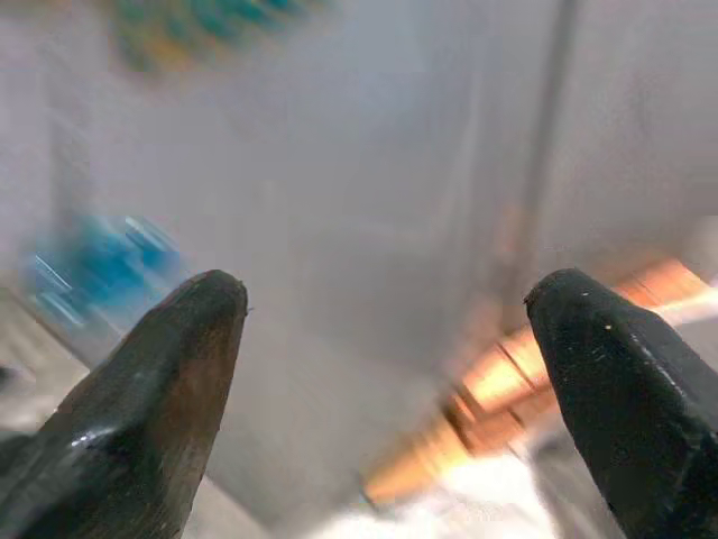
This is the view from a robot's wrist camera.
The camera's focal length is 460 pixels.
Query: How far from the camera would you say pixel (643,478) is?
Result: 6.6 cm
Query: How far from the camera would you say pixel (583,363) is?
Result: 8.0 cm
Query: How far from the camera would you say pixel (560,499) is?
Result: 75.2 cm
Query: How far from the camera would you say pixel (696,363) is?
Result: 6.4 cm
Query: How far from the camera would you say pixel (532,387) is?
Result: 71.4 cm
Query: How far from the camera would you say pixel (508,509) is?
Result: 75.6 cm
